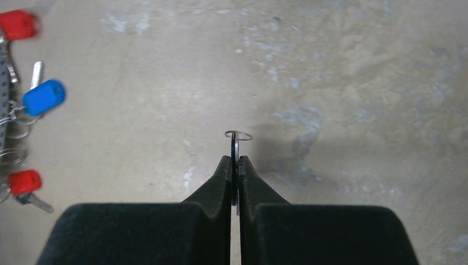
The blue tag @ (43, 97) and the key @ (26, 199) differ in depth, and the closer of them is the blue tag.
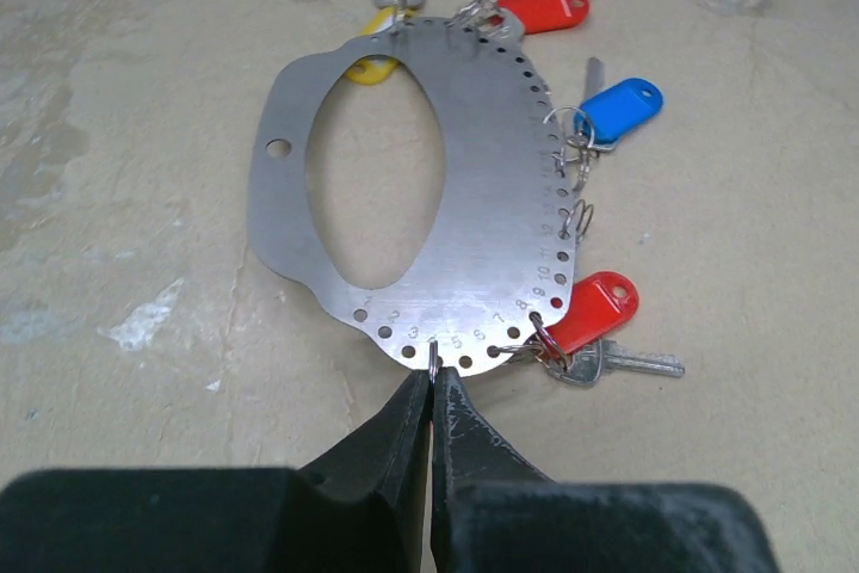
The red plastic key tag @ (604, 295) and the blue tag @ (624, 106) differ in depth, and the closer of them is the red plastic key tag.
